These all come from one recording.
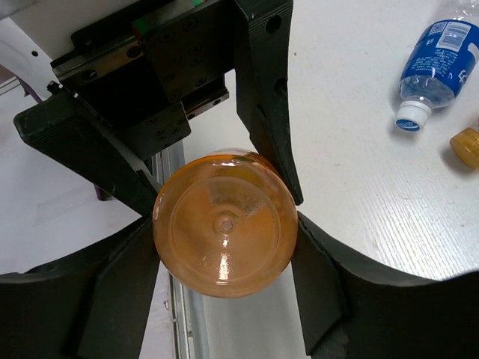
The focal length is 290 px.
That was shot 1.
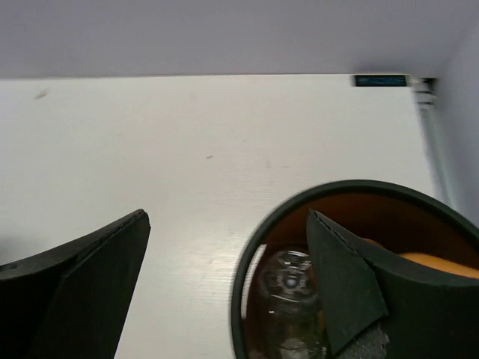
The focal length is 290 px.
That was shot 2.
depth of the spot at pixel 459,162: 501 millimeters
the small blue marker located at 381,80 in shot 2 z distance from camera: 596 millimeters
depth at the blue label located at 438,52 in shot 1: 297 millimeters
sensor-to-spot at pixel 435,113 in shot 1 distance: 335 millimeters
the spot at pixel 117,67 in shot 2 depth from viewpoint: 674 millimeters
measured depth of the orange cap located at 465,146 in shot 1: 279 millimeters
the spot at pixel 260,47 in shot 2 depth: 585 millimeters
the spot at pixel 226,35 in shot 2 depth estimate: 570 millimeters
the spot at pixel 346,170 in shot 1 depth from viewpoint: 349 millimeters
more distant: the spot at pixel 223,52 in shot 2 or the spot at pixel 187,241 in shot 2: the spot at pixel 223,52 in shot 2
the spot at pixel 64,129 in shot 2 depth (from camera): 637 millimeters
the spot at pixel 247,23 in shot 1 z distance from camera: 112 millimeters
